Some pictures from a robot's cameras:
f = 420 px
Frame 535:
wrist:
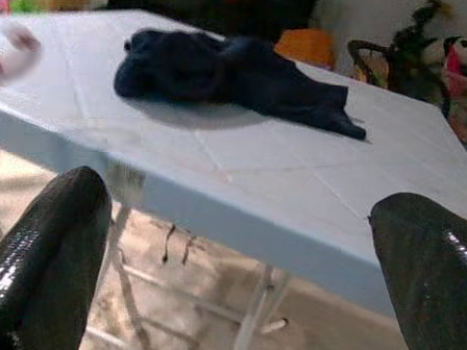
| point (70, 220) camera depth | 7.4 centimeters |
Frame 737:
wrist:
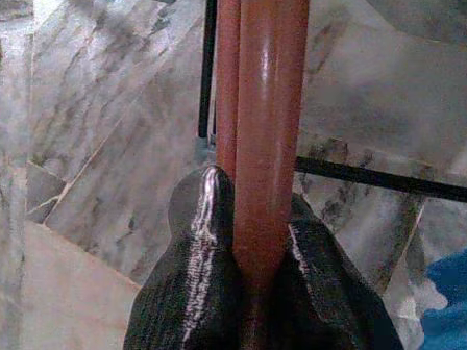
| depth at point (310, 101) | 84.1 centimeters |
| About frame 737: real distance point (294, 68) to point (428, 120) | 86.1 centimeters |
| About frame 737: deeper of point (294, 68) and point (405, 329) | point (405, 329) |
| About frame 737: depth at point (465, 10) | 94.7 centimeters |
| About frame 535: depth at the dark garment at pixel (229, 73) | 49.0 centimeters |
